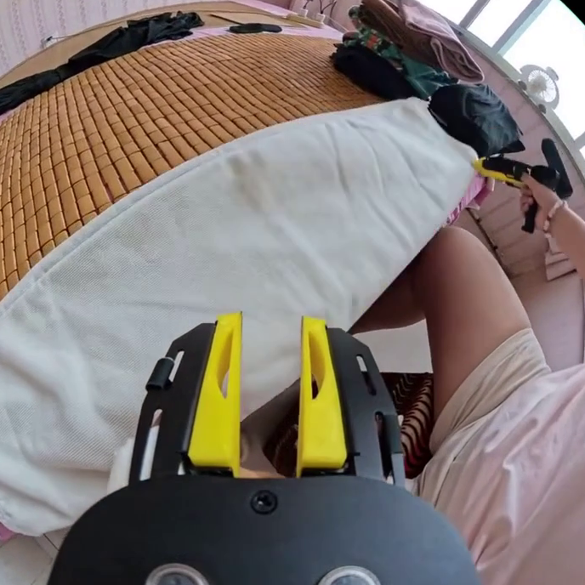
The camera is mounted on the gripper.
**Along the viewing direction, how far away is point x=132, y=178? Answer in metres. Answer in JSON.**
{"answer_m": 0.312}

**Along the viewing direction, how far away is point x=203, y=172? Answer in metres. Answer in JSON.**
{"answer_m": 0.307}

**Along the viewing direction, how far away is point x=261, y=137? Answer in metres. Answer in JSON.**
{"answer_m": 0.345}

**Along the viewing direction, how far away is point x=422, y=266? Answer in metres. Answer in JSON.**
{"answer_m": 0.501}

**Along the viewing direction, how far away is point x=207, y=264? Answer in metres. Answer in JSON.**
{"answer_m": 0.276}

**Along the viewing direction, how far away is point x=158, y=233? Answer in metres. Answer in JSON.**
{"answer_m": 0.264}

